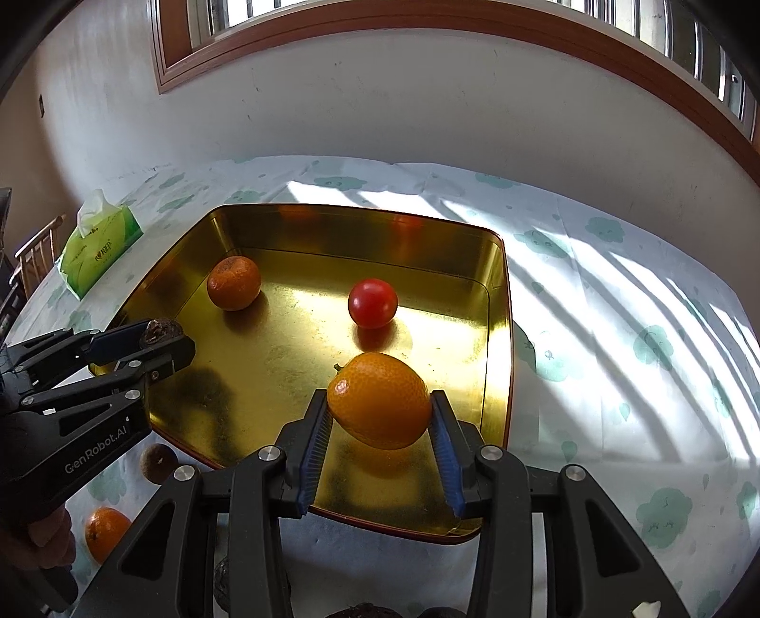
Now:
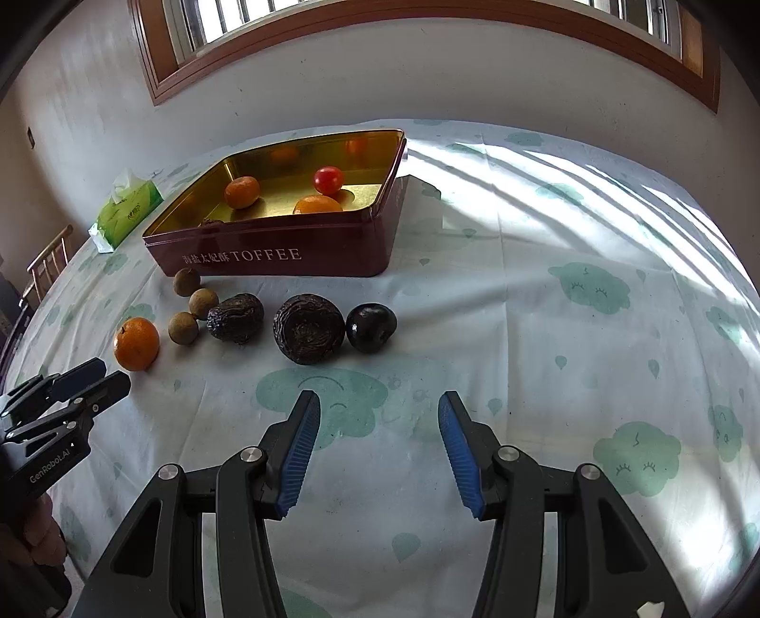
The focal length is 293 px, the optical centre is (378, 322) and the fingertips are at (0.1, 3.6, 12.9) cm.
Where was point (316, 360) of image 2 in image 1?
out of view
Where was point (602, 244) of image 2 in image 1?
[684, 439]
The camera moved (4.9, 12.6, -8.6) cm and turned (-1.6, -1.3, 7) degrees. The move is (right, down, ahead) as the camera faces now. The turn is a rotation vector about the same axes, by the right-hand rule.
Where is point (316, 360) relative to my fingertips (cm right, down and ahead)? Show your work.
Match in image 1: out of view, so can't triangulate
Estimated depth: about 15.2 cm
Right of the camera = (x - centre x) * depth / focal length = (316 - 378) * 15.2 / 293 = -3.2 cm
Down from the camera = (y - centre y) * depth / focal length = (360 - 322) * 15.2 / 293 = 2.0 cm
From the fingertips = (right, down, depth) - fingertips = (-3.2, 2.0, 15.2) - (0.1, 3.6, 12.9) = (-3.3, -1.6, 2.3) cm
Between the fingers? no
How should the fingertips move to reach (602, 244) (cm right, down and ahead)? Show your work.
Match in image 1: (684, 439)
Lens distortion: too large to triangulate
Estimated depth: about 19.5 cm
Right of the camera: about 19.7 cm
Down from the camera: about -6.9 cm
From the fingertips = (right, down, depth) - fingertips = (19.7, -6.9, 19.5) - (0.1, 3.6, 12.9) = (19.6, -10.5, 6.6) cm
Between the fingers? no
